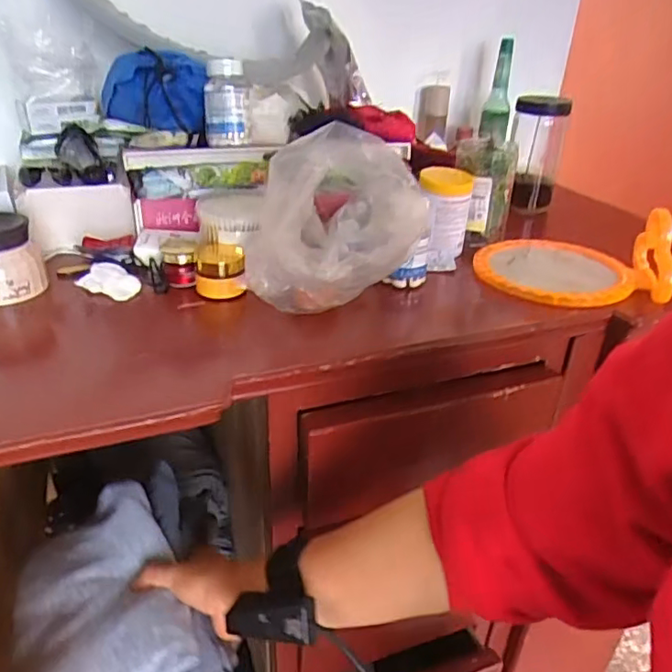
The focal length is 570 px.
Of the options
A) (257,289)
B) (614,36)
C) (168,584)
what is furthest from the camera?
(614,36)

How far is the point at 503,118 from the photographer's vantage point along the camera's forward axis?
972 millimetres

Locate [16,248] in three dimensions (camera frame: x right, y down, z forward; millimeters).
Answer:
(-321, -87, 576)

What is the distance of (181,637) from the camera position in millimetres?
482

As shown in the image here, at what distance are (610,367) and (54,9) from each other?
74.3 centimetres

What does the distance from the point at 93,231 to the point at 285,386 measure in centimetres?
35.9

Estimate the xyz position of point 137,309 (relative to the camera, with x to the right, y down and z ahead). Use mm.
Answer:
(-228, -30, 658)

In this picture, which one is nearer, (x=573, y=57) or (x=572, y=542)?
(x=572, y=542)

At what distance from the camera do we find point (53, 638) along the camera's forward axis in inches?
19.98

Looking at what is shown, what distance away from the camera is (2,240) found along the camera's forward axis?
0.565 m

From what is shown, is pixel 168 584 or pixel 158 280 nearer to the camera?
pixel 168 584

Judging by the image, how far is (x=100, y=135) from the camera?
762 millimetres

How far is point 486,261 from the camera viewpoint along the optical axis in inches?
28.40

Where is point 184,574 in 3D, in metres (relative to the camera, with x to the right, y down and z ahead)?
(-0.138, 0.217, 0.521)

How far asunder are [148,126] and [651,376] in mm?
648

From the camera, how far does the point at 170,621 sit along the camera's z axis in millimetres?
496

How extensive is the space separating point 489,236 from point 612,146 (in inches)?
15.84

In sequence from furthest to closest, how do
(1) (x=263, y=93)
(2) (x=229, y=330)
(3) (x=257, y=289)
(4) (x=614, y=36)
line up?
1. (4) (x=614, y=36)
2. (1) (x=263, y=93)
3. (2) (x=229, y=330)
4. (3) (x=257, y=289)

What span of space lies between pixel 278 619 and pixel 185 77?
1.910 ft

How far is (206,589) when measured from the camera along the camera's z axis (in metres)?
0.509

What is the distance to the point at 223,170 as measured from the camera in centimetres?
68.9

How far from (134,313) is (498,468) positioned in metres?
0.463
